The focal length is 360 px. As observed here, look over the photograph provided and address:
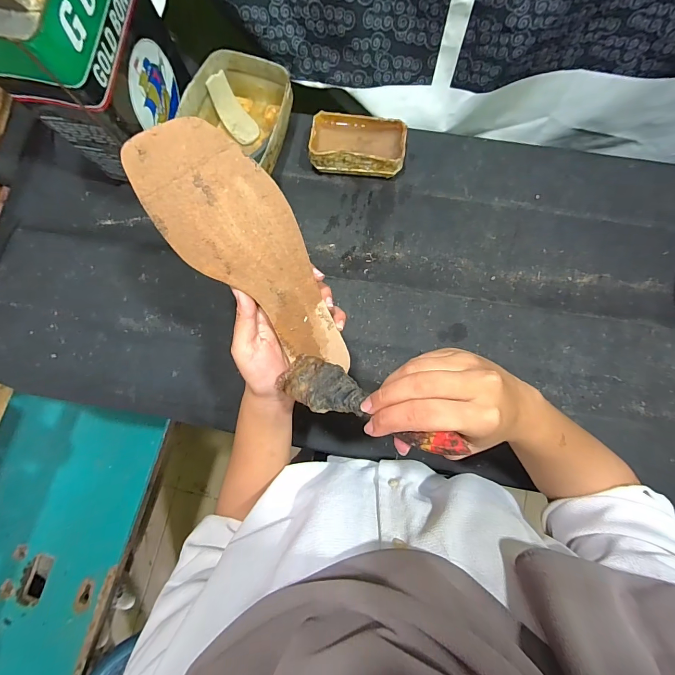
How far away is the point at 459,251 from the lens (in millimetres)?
521

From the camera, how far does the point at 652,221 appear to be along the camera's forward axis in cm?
49.7

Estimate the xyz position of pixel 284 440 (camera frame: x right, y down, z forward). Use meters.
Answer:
(-0.052, 0.102, 0.356)

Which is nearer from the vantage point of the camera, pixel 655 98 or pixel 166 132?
pixel 166 132

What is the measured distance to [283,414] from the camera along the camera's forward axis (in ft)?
1.096

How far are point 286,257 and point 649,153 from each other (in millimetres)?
844

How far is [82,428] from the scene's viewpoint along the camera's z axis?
2.401 ft

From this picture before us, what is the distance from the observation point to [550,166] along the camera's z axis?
1.666 ft

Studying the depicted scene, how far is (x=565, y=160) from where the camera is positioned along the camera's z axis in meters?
0.507

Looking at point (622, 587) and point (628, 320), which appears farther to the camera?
point (628, 320)

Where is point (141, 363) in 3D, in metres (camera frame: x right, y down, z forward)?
(-0.260, 0.034, 0.476)

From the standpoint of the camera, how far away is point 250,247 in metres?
0.264

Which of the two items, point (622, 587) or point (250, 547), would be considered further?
point (250, 547)

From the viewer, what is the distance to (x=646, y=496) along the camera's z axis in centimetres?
30.3

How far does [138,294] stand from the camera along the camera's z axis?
0.493 meters

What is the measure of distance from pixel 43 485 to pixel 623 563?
0.920m

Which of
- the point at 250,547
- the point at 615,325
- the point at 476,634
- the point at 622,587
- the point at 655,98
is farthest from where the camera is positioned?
the point at 655,98

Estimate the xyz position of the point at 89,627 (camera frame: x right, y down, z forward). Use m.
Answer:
(-0.446, 0.521, 0.646)

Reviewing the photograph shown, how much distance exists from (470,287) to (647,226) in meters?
0.257

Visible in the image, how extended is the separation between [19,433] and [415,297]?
827 mm

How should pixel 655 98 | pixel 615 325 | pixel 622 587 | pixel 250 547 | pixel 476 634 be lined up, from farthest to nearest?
pixel 655 98, pixel 615 325, pixel 250 547, pixel 622 587, pixel 476 634

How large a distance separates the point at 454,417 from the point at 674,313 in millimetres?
493
